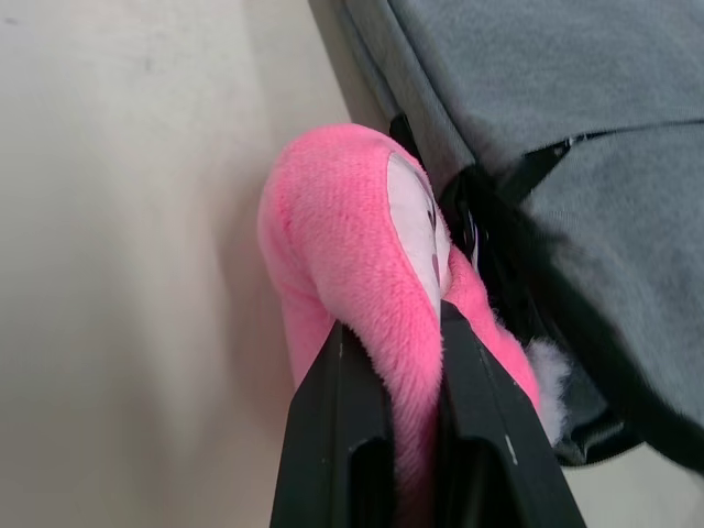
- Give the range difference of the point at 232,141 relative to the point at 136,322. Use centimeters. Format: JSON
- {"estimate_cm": 2.8}
